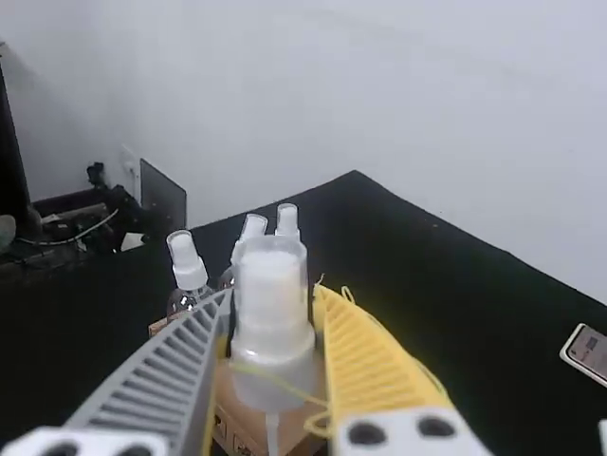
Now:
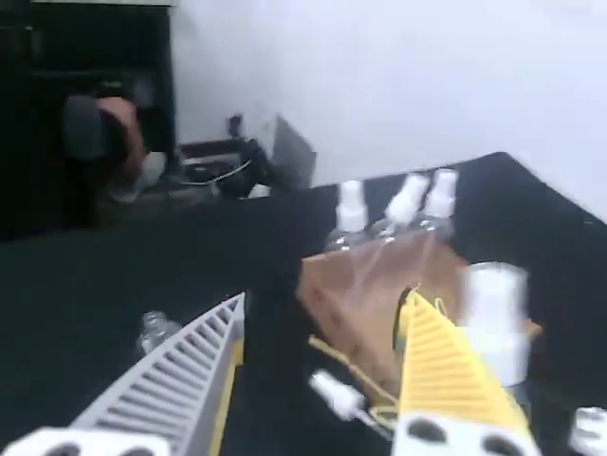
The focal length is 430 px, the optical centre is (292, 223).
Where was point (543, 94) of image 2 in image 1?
[377, 114]
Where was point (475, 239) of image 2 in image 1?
[335, 262]
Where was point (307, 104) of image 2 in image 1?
[168, 144]
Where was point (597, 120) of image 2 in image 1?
[425, 132]
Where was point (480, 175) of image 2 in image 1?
[334, 197]
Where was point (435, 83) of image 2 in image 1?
[284, 112]
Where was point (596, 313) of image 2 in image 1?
[450, 314]
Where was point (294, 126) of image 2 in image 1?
[159, 168]
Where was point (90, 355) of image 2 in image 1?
out of view
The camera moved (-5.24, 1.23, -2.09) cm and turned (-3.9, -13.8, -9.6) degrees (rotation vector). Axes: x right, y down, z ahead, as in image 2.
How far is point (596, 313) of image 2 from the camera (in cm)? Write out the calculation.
Match in image 1: (450, 314)
Lens distortion: small
Without the rotation = (450, 314) rotated by (3.9, 13.8, 9.6) degrees = (560, 330)
Shift in x = 560 - 596 = -36 px
Pixels from centre = 560 - 292 = 268 px
Depth = (focal length · move right - pixels from centre · move ahead) / shift = (430 · (-5.24) - 268 · (-2.09)) / (-36) = (-2253.2 - (-560.12)) / (-36) = -1693.08 / (-36) = 47.0 cm
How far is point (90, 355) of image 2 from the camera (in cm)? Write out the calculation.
Match in image 1: out of view, so can't triangulate
Depth by eye ≈ 35.0 cm
